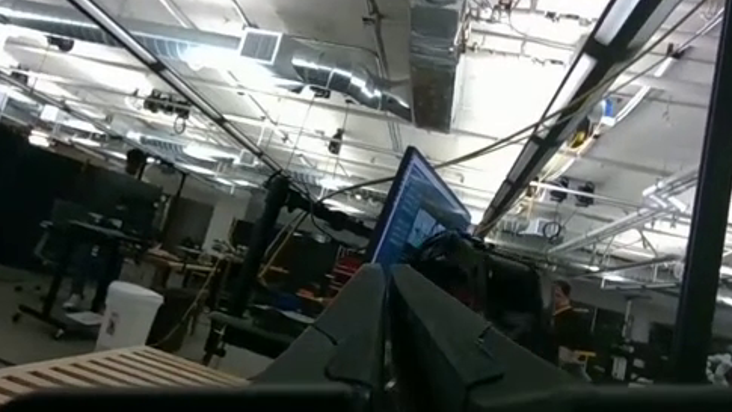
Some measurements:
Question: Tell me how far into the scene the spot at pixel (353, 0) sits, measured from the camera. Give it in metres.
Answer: That's 3.349 m.

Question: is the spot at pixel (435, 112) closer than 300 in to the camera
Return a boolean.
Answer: true

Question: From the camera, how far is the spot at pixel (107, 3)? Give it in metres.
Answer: That's 4.023 m.

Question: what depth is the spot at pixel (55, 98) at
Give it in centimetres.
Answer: The spot at pixel (55, 98) sits about 517.2 cm away.

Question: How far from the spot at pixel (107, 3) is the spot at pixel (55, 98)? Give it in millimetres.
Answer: It's about 1764 mm.

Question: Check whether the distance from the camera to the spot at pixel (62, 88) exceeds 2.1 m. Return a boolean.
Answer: true

